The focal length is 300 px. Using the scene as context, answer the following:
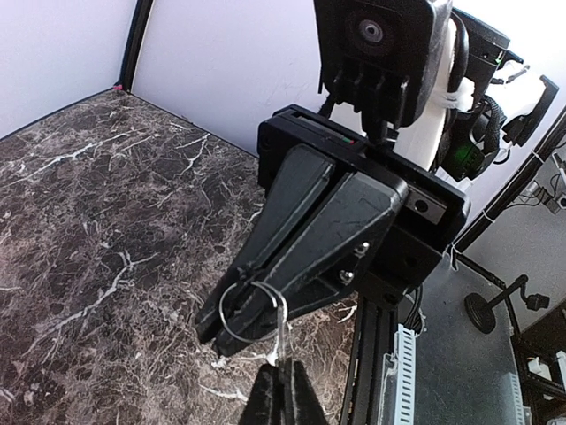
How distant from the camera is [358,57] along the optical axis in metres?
0.08

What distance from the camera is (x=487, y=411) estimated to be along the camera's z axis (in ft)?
1.29

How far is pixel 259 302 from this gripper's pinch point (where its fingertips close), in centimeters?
2.7

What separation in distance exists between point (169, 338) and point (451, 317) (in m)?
0.55

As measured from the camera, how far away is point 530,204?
0.58 m

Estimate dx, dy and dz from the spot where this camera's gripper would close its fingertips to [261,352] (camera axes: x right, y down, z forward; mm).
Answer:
(-21, 119, 261)

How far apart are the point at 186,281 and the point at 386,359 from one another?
32.2 centimetres

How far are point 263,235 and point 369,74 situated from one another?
62 millimetres

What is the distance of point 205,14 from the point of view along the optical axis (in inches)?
23.36

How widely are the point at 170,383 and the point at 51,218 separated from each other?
279 mm

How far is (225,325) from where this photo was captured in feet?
0.30

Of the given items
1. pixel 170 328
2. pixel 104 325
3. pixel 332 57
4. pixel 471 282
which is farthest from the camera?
pixel 471 282

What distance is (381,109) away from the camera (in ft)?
0.29

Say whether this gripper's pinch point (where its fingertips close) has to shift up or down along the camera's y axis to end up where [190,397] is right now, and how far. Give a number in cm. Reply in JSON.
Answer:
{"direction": "down", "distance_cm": 14.3}

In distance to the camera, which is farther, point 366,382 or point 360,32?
point 366,382

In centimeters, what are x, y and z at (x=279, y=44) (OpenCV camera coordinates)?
(0.7, -37.0, 59.6)

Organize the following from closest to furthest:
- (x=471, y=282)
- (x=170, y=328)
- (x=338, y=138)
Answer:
(x=338, y=138)
(x=170, y=328)
(x=471, y=282)

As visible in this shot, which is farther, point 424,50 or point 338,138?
point 338,138

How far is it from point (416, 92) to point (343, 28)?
2.7 centimetres

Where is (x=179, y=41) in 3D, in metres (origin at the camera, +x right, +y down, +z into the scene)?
(-0.238, -0.428, 0.646)

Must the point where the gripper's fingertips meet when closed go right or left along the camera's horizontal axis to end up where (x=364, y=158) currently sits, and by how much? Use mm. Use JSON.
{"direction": "right", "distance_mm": 33}

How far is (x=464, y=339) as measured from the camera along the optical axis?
1.688ft

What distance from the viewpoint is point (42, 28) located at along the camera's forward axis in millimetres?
377

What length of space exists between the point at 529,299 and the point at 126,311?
0.72 m

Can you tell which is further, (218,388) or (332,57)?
(218,388)

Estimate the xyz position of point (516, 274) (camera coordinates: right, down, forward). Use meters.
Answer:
(0.889, 0.224, 0.860)

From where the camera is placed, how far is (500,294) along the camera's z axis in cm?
55.2
